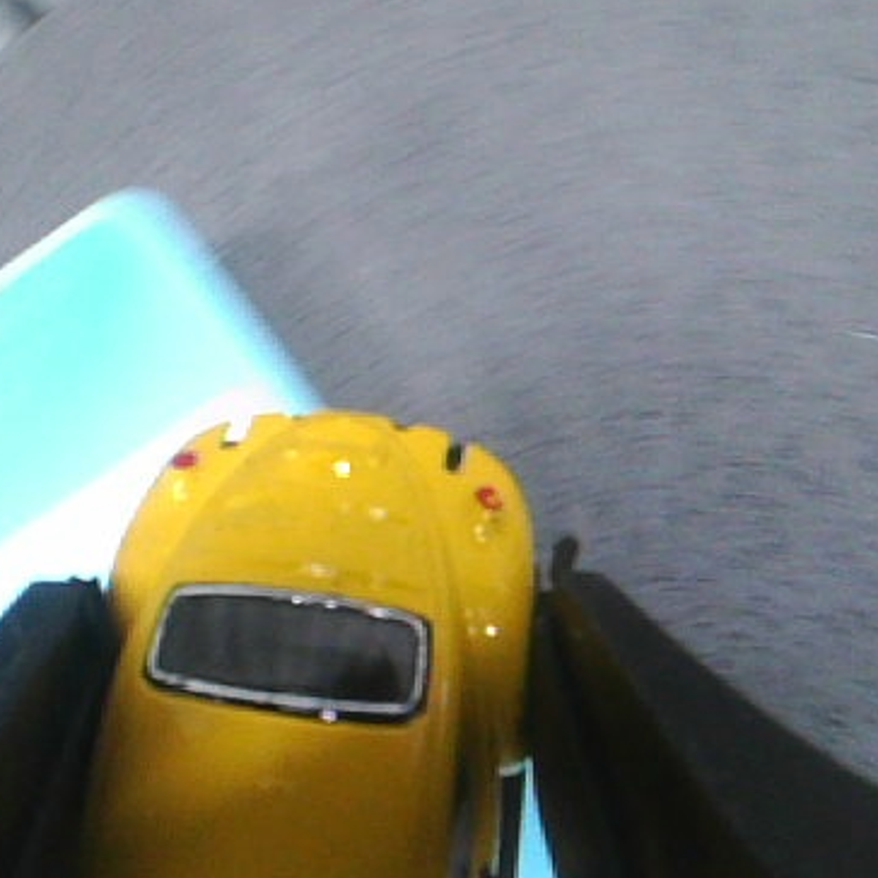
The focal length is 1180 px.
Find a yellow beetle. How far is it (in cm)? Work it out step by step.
Pixel: (324, 584)
Opposite edges: (109, 700), (521, 749)
Span in the image = √((521 − 109)² + (749 − 700)²) = 415 px
Physical span ≈ 4.0 cm
Depth = focal length × physical span ÷ span in the image = 1180 × 4.0 ÷ 415 = 11.4 cm
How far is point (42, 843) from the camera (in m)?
0.097
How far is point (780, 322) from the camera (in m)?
0.345
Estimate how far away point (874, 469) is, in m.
0.322
